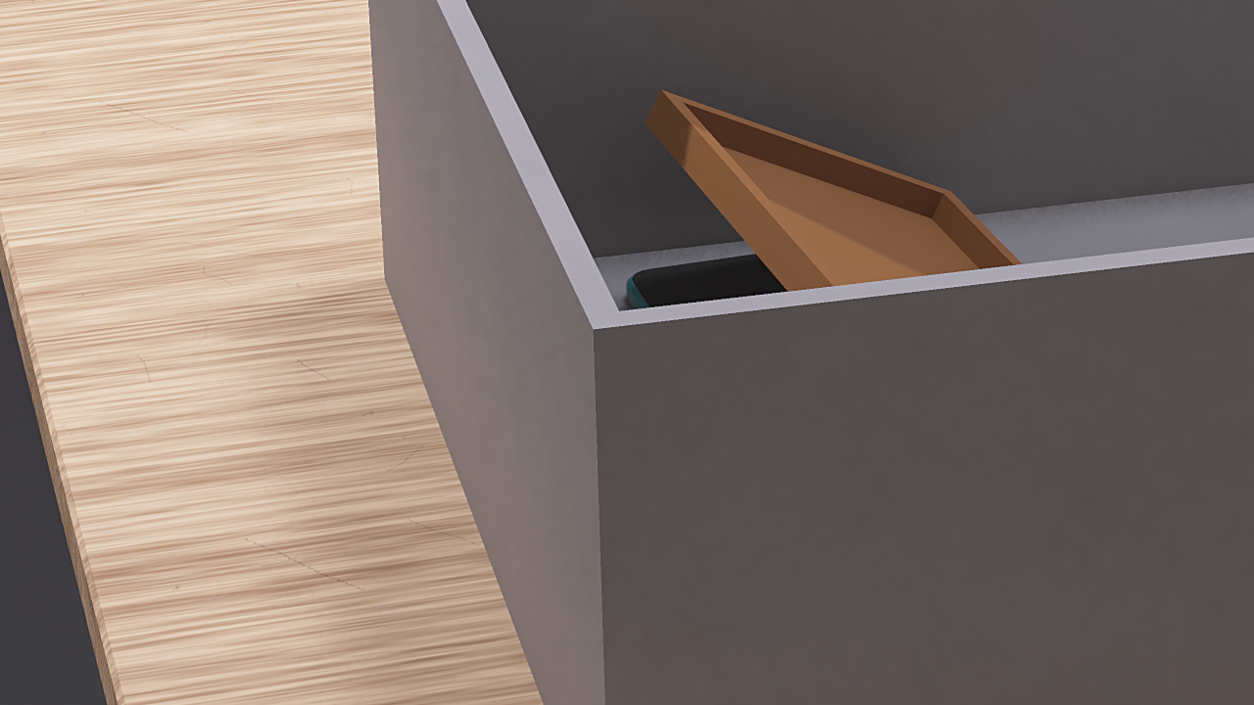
From where this photo was taken, how far away is the point at <903, 126>?
A. 1.41m
B. 0.86m
C. 0.53m
=> A
Work out how far the point at <660, 52> is from the camera's viewpoint.
A. 0.74m
B. 1.37m
=> B
Guess how far the point at <866, 421> is from the lens.
A. 1.00m
B. 1.70m
=> A
Say which is more distant from the camera: the point at <221, 268> or the point at <636, 329>.
A. the point at <221, 268>
B. the point at <636, 329>
=> A
The point at <1008, 8>: more than 2.6m from the lens or not?
A. Yes
B. No
=> B
Estimate, in the real 3D scene, the distance from the point at <1017, 207> to the point at <866, 421>.
A. 0.06m
B. 0.22m
C. 0.44m
D. 0.11m
=> C
Let me check the distance from the point at <1008, 8> to the point at <636, 329>.
A. 0.86m
B. 0.46m
=> B
What's the straight distance from the point at <660, 52> over to the point at <903, 126>?
A. 0.19m
B. 0.36m
C. 0.10m
=> C
